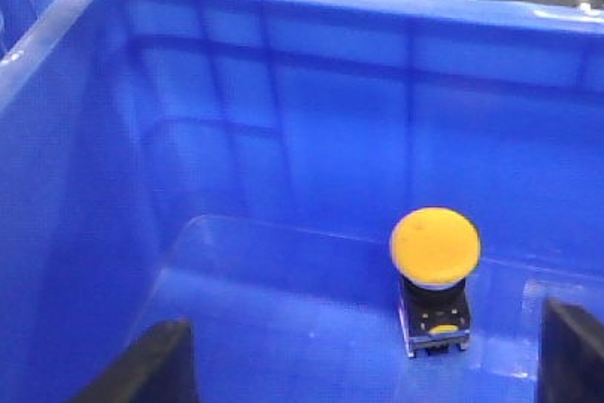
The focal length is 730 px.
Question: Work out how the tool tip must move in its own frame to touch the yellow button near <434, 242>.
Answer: Shift 3.2 cm to the right, 6.5 cm down and 17.3 cm forward.

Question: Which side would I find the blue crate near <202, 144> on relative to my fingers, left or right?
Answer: I'd say left.

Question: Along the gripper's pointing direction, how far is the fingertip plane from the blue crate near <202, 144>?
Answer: 24.7 cm more.

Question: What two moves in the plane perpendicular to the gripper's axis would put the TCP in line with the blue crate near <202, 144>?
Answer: The sideways and vertical offset from the gripper's axis to the blue crate near <202, 144> is 7.7 cm to the left and 4.6 cm down.

